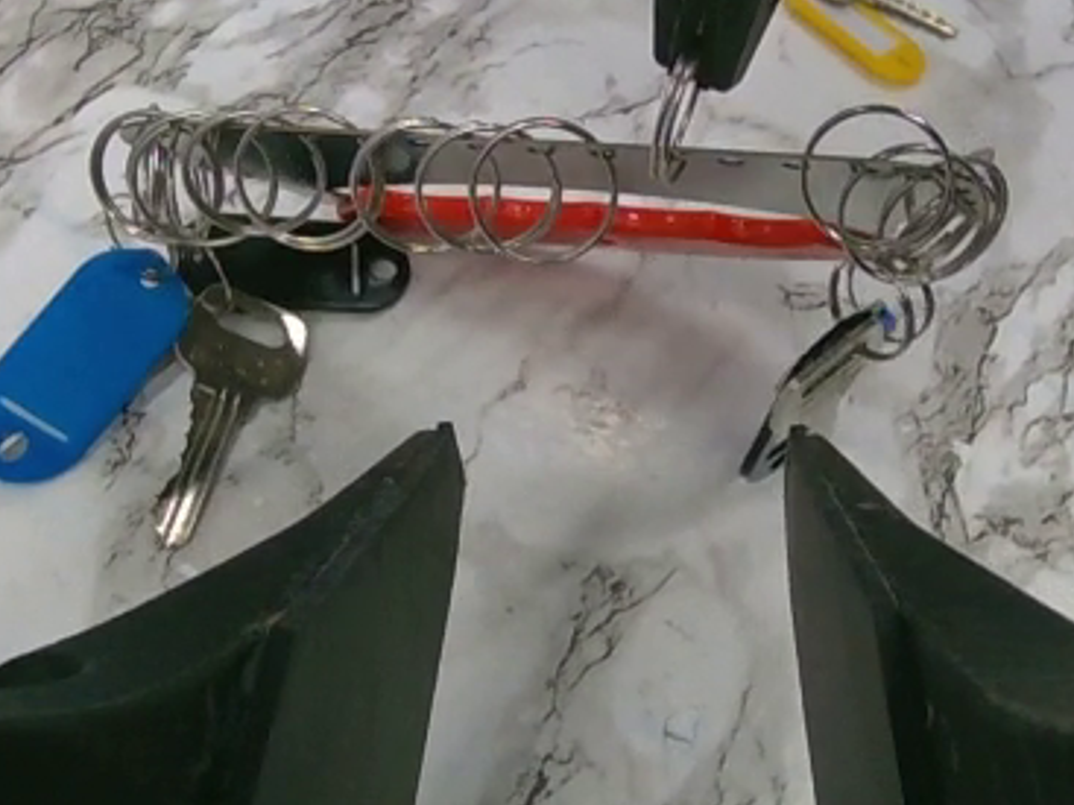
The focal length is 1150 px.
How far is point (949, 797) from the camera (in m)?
0.064
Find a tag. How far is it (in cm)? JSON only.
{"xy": [815, 387], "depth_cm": 26.3}
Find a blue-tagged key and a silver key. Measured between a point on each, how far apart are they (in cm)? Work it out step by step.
Blue-tagged key: at (98, 338), depth ≈ 21.6 cm
Silver key: at (241, 373), depth ≈ 22.9 cm
Difference in the image plane ≈ 2.3 cm
Depth difference = 22.9 − 21.6 = 1.3 cm
Total distance = √(difference in the image plane² + depth difference²) = √(2.3² + 1.3²) = 2.6 cm
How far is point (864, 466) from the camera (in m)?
0.258
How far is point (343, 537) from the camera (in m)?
0.107
